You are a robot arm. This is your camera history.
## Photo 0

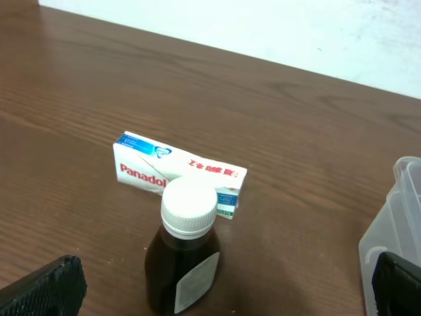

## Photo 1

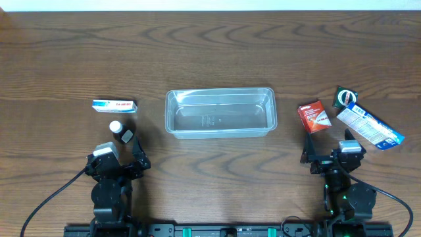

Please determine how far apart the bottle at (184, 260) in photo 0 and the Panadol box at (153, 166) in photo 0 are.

12.0 centimetres

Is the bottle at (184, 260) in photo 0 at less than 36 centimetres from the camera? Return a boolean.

true

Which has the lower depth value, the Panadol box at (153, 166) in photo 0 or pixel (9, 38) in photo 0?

the Panadol box at (153, 166) in photo 0

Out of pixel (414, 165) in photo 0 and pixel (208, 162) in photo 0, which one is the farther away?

pixel (208, 162) in photo 0

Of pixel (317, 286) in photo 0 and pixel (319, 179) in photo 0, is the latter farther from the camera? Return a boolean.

true

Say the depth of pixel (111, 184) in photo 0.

31.4 centimetres

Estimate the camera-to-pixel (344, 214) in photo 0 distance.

31.7 centimetres

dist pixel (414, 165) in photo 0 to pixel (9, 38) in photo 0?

61.7 centimetres

